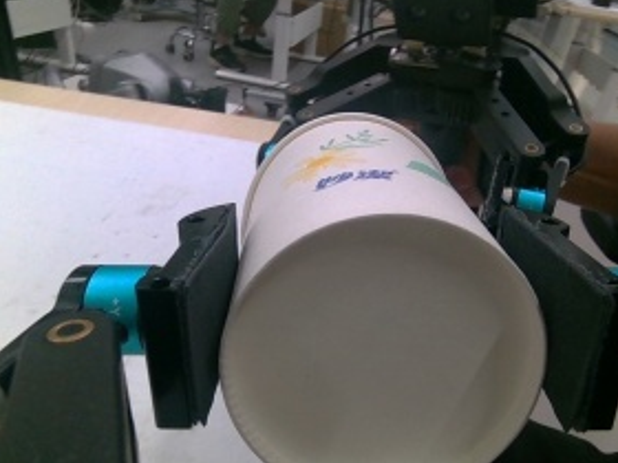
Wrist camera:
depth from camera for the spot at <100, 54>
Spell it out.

Two hundred eighty-three centimetres

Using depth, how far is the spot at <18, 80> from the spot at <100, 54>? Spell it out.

One hundred seventy-five centimetres

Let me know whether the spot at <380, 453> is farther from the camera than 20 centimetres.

No

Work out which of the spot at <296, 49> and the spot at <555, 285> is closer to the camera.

The spot at <555, 285>

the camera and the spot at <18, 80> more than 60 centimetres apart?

Yes

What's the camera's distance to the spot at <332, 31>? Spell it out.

Three hundred twenty-two centimetres

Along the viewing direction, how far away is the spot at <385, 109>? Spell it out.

Twenty-two centimetres

